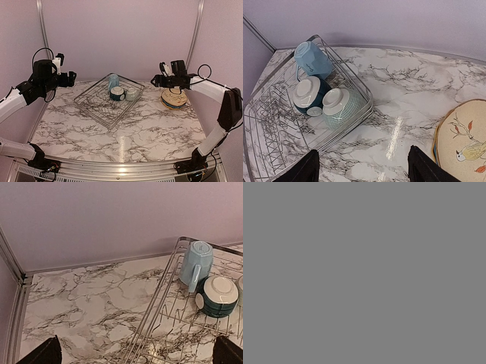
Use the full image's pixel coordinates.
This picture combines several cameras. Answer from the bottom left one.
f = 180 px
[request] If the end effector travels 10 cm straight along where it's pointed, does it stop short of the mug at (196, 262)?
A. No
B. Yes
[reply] B
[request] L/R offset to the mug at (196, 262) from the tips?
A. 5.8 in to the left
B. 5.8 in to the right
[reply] B
